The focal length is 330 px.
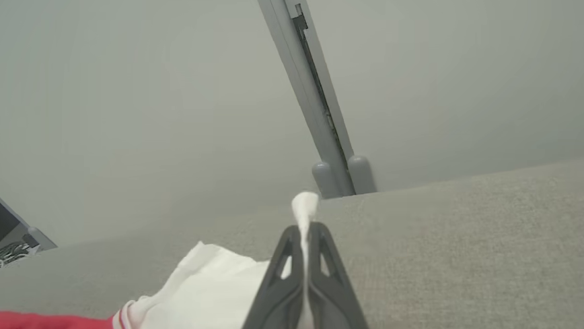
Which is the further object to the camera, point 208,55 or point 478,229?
point 208,55

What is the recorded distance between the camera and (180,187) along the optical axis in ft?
2.622

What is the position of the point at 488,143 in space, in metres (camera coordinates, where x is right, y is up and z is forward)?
(0.328, 0.035, 0.556)

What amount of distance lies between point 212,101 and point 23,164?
25.31 inches

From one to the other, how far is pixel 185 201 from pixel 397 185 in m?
0.511

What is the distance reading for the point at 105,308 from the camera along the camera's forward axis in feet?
0.948

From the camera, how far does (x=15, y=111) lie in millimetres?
799

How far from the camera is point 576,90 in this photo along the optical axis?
47.9 cm

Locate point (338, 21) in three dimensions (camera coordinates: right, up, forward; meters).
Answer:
(0.067, 0.213, 0.521)

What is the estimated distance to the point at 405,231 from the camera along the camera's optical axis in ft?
0.800

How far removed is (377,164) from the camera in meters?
0.634

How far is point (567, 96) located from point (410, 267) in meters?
0.462

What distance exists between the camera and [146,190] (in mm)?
839

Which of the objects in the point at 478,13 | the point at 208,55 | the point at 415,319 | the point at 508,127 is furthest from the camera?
the point at 208,55

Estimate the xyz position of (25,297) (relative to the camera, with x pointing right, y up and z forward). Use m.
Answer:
(-0.324, -0.160, 0.379)

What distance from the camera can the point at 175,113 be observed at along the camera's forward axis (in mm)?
688

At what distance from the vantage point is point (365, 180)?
2.131 ft

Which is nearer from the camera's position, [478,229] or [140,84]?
[478,229]

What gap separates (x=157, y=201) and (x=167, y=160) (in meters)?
0.146

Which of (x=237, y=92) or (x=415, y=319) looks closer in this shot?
(x=415, y=319)

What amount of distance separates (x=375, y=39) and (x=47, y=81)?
681mm

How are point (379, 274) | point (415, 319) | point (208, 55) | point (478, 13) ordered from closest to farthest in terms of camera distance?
point (415, 319)
point (379, 274)
point (478, 13)
point (208, 55)

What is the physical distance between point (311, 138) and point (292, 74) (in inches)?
4.87
